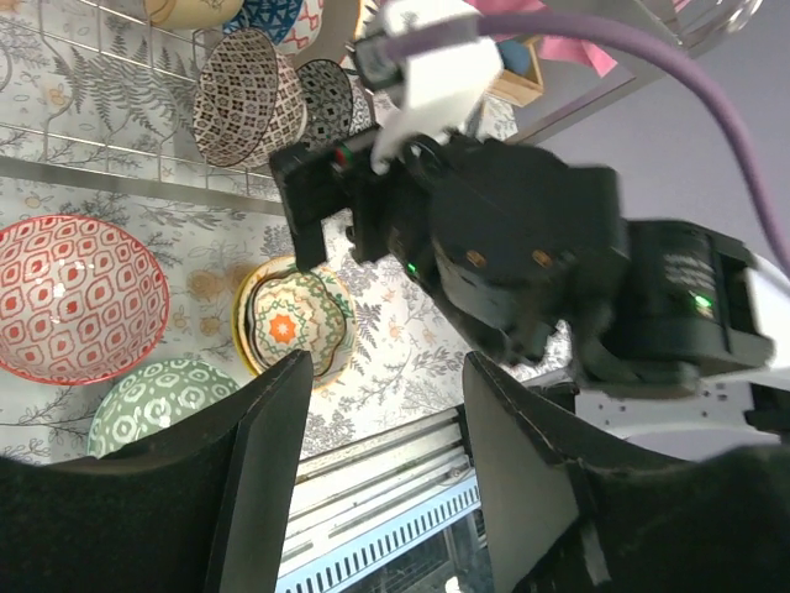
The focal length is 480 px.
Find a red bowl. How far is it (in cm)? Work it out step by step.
Location: (83, 287)
Edge pixels: (84, 218), (84, 383)
Apparent size = 383 - 218 = 165 px
Actual size ~ 11.6 cm
Distance from the camera = focal length * actual size / apparent size = 480 * 11.6 / 165 = 33.7 cm
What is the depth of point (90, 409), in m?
0.358
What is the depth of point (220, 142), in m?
0.415
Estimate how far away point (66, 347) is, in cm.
34.5
